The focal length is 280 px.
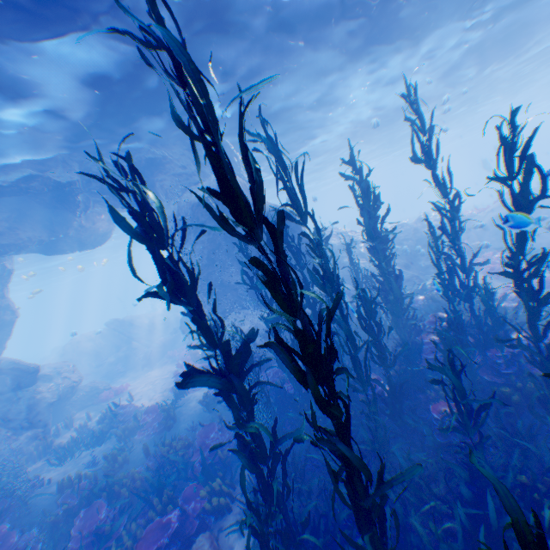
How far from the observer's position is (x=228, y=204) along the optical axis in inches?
101

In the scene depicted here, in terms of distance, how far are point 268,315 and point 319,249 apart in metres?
3.45

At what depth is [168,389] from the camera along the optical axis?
50.9 feet

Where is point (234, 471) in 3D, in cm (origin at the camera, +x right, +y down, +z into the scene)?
(-127, 612, 857)

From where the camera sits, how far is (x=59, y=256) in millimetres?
34000

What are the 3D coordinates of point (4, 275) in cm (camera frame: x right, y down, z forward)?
(-1603, 3, 1631)

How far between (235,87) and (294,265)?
8594mm

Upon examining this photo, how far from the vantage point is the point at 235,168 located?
1678 cm

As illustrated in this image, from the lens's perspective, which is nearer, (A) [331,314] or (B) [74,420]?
(A) [331,314]

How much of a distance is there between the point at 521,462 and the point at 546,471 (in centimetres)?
44

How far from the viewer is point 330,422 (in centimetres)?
792

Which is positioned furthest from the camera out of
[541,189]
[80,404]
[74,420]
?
[80,404]

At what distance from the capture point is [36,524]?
27.2 feet

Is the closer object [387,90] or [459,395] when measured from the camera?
[459,395]

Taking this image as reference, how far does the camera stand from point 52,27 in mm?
6633

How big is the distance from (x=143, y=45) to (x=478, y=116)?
164ft

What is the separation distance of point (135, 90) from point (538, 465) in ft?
49.2

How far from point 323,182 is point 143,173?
133ft

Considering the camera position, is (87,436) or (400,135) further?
(400,135)

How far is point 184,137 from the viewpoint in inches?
572

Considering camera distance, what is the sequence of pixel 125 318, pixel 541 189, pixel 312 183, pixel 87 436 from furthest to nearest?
pixel 312 183, pixel 125 318, pixel 87 436, pixel 541 189

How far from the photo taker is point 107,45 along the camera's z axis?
25.1 feet

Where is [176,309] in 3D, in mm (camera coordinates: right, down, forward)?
(-12009, 4248, 33562)
